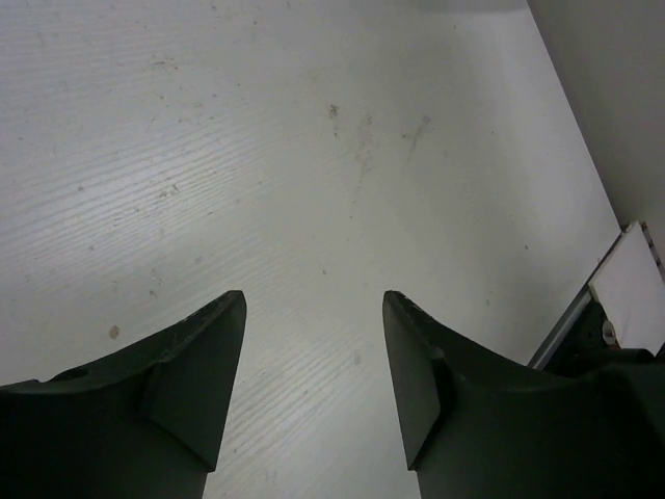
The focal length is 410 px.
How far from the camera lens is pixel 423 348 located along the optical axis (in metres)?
0.089

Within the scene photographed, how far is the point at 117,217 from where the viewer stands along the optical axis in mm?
198

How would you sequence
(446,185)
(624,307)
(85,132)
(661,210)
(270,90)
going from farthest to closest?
(661,210), (624,307), (446,185), (270,90), (85,132)

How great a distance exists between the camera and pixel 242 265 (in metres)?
0.230

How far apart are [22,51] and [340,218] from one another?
0.618 ft

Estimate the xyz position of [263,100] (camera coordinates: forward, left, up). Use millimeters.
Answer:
(256, 39, 98)

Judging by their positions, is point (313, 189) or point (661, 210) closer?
point (313, 189)

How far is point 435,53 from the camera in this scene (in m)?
0.368

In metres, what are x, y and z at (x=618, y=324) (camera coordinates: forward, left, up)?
(0.469, -0.345, -0.082)

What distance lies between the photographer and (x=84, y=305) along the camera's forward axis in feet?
0.604

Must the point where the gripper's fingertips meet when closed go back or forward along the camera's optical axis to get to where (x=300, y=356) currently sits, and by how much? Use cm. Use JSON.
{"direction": "forward", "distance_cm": 9.2}

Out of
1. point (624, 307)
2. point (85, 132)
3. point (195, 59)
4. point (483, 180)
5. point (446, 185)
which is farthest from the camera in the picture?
point (624, 307)

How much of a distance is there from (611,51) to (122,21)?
0.555 meters

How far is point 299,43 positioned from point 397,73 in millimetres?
94

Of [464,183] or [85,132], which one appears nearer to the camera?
[85,132]

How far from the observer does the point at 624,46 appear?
0.484 meters

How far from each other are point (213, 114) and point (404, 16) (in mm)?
219

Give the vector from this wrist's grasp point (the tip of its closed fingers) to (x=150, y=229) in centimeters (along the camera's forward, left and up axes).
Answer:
(5.6, 8.4, 3.0)

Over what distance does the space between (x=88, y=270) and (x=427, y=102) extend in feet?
0.958

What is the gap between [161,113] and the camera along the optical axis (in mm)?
218

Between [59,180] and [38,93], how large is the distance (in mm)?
43

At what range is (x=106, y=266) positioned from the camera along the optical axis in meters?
0.191

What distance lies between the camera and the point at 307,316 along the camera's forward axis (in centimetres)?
24.8

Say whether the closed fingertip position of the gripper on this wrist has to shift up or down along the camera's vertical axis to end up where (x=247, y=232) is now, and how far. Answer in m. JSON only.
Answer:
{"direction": "up", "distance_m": 0.030}

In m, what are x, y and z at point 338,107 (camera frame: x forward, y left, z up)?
(0.291, -0.010, 0.106)

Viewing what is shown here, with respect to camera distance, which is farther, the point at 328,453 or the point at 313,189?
the point at 313,189

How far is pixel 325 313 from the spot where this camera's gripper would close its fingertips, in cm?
10.8
